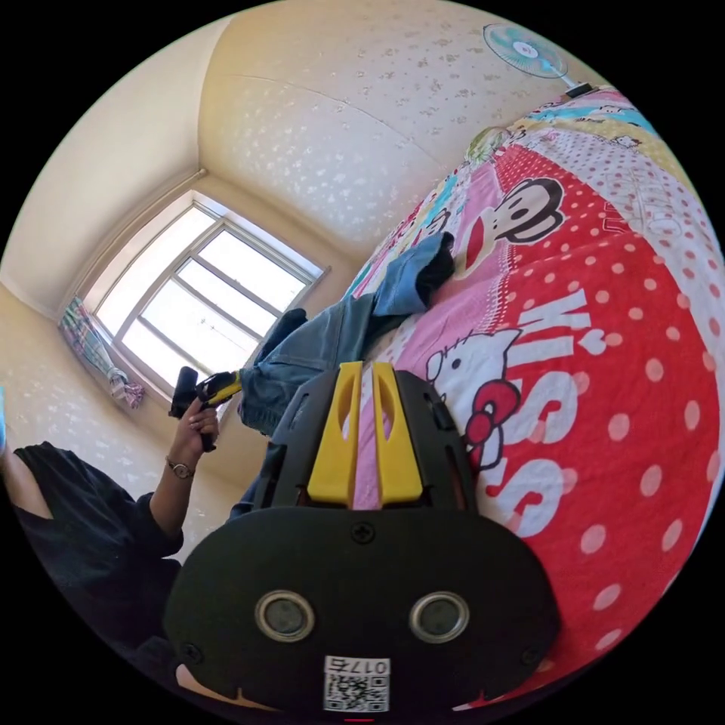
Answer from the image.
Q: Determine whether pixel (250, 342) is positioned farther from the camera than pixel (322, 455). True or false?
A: True.
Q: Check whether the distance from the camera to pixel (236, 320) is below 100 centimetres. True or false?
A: False.
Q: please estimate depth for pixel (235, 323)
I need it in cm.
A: Somewhere near 173 centimetres.
